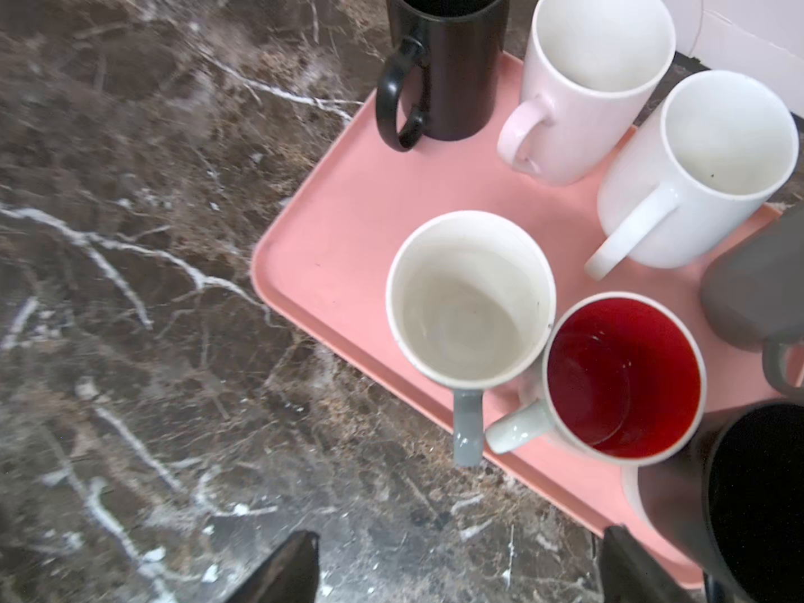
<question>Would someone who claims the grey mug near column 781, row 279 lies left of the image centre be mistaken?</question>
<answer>yes</answer>
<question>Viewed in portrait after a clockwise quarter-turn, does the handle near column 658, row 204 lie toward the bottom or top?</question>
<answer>bottom</answer>
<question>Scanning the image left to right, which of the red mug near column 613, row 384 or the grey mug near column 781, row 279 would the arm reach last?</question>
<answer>the grey mug</answer>
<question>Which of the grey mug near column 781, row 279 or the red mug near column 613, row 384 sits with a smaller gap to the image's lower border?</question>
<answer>the red mug</answer>
